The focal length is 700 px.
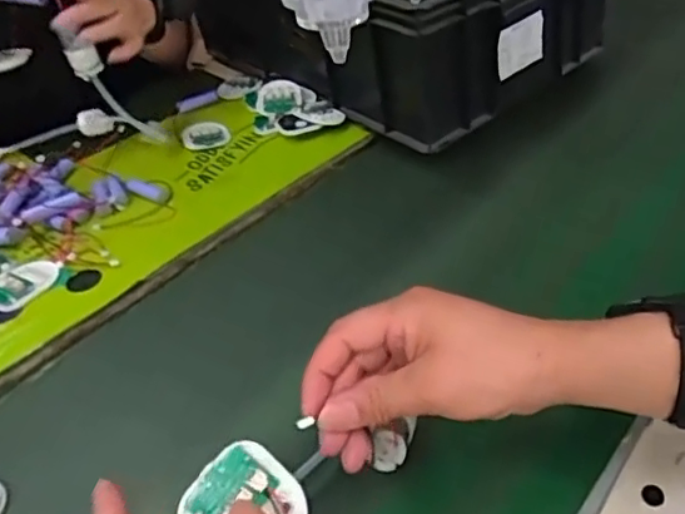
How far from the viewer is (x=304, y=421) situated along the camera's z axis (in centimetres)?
38.4

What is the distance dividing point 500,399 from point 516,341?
30 millimetres

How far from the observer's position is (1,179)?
0.83m

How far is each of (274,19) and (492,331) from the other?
0.59 meters

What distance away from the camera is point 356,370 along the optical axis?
407mm

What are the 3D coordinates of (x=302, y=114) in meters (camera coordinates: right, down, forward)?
(-0.042, -0.169, 0.834)

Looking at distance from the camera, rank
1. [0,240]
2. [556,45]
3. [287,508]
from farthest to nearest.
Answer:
[556,45], [0,240], [287,508]

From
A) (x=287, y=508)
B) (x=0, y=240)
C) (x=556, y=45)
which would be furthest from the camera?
(x=556, y=45)

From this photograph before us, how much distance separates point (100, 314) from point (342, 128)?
0.33 metres

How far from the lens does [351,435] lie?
395mm

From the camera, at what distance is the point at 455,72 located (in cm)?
72.4

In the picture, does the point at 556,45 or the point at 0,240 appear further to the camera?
the point at 556,45

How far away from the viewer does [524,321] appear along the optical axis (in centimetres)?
38.3

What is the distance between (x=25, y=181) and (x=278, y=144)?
256mm

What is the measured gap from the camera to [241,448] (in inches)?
14.91

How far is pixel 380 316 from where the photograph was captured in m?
0.39

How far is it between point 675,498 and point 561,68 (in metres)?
0.58

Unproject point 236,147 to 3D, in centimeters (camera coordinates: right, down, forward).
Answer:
(-11.8, -13.1, 85.0)

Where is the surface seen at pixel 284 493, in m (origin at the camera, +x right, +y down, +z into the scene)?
(-0.024, 0.115, 0.378)

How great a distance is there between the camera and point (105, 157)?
0.89 metres

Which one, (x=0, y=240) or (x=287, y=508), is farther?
(x=0, y=240)

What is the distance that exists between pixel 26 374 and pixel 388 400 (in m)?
0.36
